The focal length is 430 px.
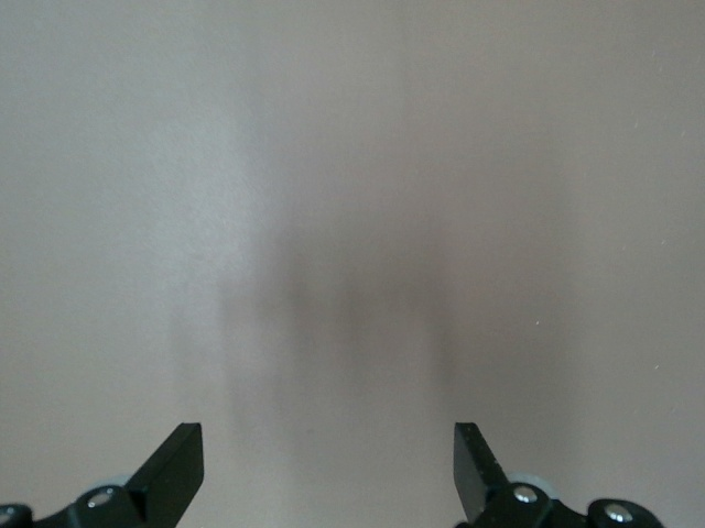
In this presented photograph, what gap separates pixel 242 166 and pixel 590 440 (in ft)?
1.105

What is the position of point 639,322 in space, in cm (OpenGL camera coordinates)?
(22.7, -4.3, -33.9)

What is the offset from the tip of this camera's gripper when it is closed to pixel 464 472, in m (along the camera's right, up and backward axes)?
(0.044, -0.002, 0.032)

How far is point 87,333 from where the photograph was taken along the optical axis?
0.878 ft

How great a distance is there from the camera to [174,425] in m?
0.280

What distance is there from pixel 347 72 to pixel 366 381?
0.213 m

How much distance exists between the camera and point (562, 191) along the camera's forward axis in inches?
12.60

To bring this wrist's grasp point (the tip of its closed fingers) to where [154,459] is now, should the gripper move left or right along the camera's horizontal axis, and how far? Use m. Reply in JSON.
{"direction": "left", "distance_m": 0.048}

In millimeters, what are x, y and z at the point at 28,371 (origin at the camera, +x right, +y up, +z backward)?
(-203, -64, -263)

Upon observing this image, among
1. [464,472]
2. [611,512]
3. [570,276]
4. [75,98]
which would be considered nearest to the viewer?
[611,512]

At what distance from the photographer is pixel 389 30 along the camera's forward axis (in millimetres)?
289

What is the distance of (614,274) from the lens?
33.2 centimetres

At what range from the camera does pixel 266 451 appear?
29.2cm

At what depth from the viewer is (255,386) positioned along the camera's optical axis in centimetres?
28.8

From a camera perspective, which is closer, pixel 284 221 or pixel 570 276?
pixel 284 221

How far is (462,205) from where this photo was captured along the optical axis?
0.307m

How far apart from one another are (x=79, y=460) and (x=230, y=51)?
0.919 feet

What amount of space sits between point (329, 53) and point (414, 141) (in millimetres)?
81

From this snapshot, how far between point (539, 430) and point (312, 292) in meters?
0.207

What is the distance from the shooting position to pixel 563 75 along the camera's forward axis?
31.4 cm

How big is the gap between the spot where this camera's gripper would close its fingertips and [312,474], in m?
0.159

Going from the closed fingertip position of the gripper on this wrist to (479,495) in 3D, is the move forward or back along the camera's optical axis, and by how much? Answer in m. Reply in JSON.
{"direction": "back", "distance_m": 0.048}

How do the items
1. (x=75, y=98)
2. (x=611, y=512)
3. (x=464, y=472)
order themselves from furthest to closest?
(x=75, y=98), (x=464, y=472), (x=611, y=512)

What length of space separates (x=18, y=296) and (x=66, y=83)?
0.439 feet

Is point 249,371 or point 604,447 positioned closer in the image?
point 249,371

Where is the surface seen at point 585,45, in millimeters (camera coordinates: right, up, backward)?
(172, 167, -316)

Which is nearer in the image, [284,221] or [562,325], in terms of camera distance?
[284,221]
